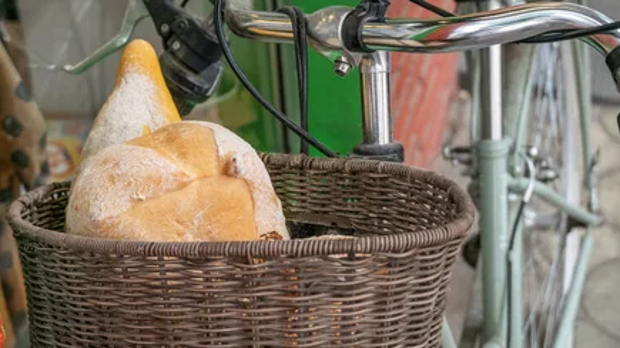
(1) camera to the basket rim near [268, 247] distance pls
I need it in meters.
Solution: Approx. 1.02 m
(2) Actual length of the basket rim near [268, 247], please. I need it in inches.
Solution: Approx. 13 in
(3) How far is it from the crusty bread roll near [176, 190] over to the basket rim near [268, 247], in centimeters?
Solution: Approx. 11 cm
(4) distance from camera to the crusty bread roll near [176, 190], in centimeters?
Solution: Approx. 110 cm
